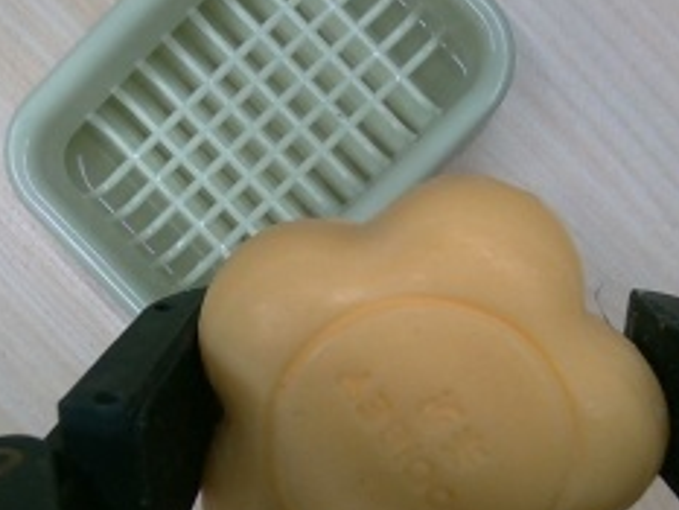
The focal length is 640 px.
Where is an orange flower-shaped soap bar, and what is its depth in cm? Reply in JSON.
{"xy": [441, 432], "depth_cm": 7.2}
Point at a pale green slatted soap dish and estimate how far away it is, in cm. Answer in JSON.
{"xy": [287, 77], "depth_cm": 17.9}
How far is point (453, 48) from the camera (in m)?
0.172
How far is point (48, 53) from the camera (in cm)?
19.1
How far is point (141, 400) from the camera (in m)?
0.068
